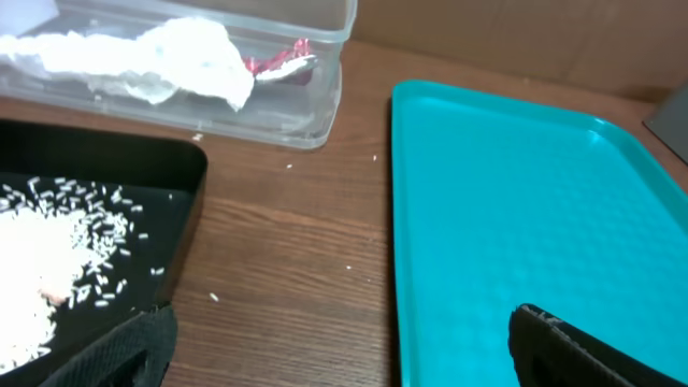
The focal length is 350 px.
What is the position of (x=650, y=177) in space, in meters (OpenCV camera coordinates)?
(0.333, -0.019, 0.376)

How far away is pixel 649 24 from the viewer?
48.8 centimetres

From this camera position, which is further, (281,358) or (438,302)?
(438,302)

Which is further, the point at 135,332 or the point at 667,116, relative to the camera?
the point at 667,116

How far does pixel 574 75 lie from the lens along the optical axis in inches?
21.56

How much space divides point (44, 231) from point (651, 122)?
2.257 feet

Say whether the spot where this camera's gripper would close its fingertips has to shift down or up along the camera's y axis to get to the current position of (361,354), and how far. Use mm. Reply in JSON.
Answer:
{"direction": "down", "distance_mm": 57}

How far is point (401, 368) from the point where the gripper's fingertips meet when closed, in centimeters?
10.9

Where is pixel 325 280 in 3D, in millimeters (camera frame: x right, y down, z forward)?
(-13, 56, 229)

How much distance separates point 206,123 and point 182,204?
0.336ft

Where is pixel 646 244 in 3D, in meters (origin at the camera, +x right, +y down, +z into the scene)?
(0.267, 0.044, 0.306)

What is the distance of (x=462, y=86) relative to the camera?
19.09 inches

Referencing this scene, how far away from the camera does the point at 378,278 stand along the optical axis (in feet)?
0.776

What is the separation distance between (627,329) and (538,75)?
1.440 ft

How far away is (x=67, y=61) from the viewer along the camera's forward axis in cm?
30.0

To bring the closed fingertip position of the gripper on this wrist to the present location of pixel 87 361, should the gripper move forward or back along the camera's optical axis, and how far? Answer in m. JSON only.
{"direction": "back", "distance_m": 0.032}

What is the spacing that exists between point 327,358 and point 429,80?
40.1 centimetres

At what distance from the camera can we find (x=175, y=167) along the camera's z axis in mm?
244

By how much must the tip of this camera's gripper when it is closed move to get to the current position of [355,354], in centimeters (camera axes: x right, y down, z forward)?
(0.7, 5.7, 10.3)

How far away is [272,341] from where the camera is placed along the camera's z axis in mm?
196

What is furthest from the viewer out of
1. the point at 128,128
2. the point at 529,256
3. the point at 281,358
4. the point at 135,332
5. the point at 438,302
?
the point at 128,128

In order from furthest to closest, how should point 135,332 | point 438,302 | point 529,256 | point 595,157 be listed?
1. point 595,157
2. point 529,256
3. point 438,302
4. point 135,332

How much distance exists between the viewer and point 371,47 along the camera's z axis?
52.8 cm

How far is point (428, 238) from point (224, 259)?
148 mm

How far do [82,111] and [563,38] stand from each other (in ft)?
2.009

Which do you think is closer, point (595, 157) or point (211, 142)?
point (211, 142)

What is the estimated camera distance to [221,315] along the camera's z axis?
201 millimetres
